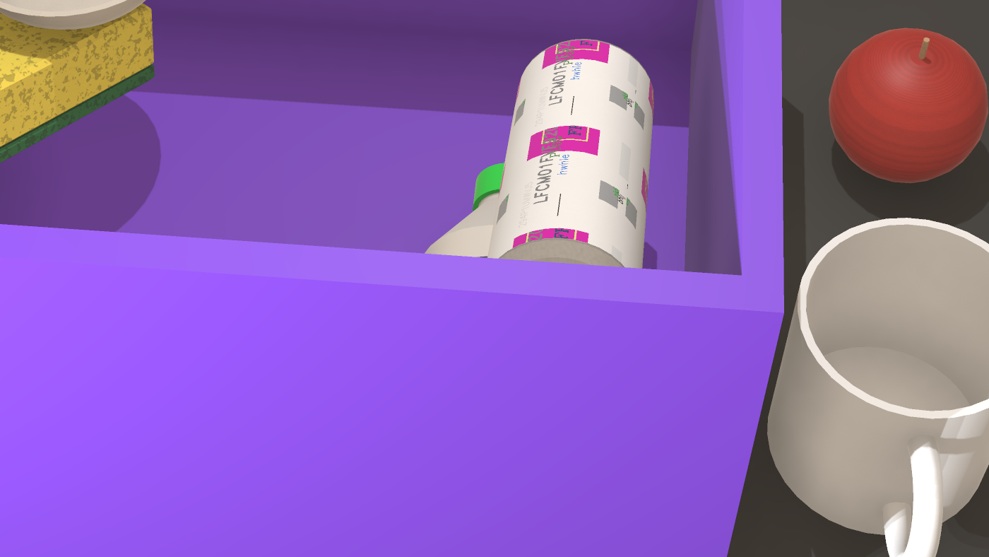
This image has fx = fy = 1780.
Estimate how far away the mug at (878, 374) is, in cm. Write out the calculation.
Real size: about 11.7 cm
Opposite edges: (878, 220), (878, 534)
Apparent size = 534 - 220 = 314 px
Distance from the camera = focal length * real size / apparent size = 1780 * 11.7 / 314 = 66.3 cm
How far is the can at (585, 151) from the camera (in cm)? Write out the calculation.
Real size: about 5.1 cm
Opposite edges: (507, 146), (649, 156)
Apparent size = sqrt((649 - 507)^2 + (156 - 146)^2) = 142 px
Distance from the camera = focal length * real size / apparent size = 1780 * 5.1 / 142 = 63.9 cm
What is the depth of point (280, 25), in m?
0.810
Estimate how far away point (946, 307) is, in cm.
67.2
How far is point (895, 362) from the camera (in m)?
0.704
